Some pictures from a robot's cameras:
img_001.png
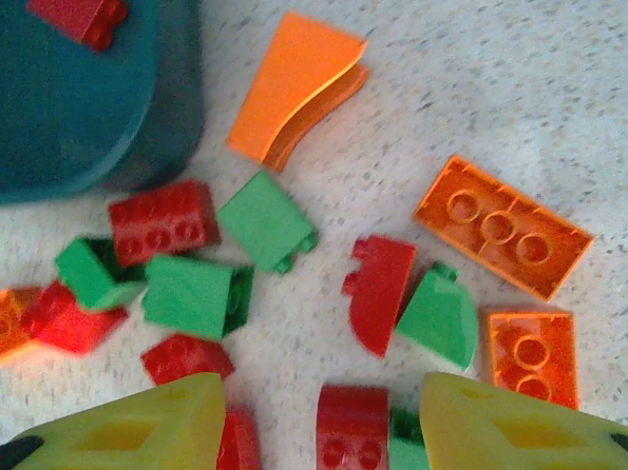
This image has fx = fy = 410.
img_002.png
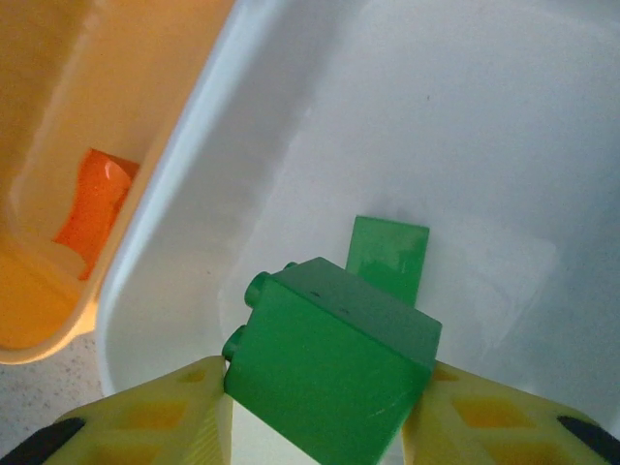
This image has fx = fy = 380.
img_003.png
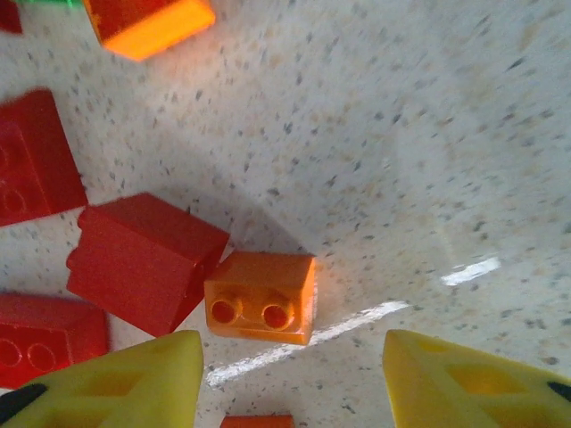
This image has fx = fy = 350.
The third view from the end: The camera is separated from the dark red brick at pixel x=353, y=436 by 18 cm.
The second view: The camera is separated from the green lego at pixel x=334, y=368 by 8 cm.
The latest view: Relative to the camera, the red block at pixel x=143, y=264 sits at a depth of 11 cm.
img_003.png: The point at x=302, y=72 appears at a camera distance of 12 cm.
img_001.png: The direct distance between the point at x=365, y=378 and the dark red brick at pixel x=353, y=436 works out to 3 cm.
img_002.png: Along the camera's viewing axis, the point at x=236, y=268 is 20 cm out.
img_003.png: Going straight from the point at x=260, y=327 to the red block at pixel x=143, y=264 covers 4 cm.
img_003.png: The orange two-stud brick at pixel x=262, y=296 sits 10 cm from the camera.
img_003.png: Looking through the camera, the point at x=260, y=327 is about 11 cm away.
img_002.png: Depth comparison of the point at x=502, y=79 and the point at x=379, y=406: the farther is the point at x=502, y=79.
